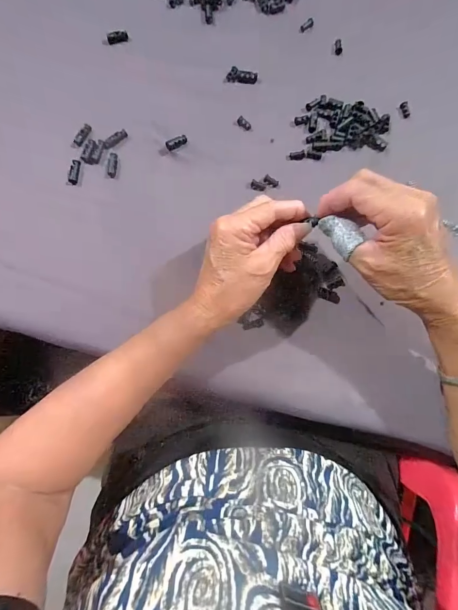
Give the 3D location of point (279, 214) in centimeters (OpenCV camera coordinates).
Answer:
(4.2, -7.6, 26.9)

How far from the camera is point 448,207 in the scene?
1.796ft

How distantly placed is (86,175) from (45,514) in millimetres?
323

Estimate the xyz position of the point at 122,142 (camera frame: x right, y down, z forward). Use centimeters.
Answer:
(-11.9, -18.1, 36.1)

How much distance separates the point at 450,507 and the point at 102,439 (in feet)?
1.16

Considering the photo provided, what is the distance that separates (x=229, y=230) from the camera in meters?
0.26

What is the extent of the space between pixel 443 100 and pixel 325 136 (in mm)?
302

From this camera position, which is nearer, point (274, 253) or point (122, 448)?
point (274, 253)

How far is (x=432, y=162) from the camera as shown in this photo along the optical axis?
55.2 centimetres

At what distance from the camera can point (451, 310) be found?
0.775 ft

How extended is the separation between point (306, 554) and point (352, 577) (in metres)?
0.03

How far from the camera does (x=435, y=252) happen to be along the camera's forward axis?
228 mm

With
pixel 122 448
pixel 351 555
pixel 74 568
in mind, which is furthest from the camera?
pixel 122 448

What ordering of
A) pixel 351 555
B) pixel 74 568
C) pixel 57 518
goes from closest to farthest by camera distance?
1. pixel 351 555
2. pixel 57 518
3. pixel 74 568

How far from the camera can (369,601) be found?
21.9 centimetres

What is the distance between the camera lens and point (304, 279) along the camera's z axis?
1.085 feet

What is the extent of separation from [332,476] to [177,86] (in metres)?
0.46

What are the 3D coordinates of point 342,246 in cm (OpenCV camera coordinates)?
(9.1, -4.7, 25.7)

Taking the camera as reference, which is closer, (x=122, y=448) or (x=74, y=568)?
(x=74, y=568)

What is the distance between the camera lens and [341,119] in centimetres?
36.5

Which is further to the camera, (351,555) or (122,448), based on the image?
(122,448)

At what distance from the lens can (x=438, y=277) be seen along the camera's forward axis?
0.23 metres

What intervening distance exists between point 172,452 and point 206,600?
7.55 inches
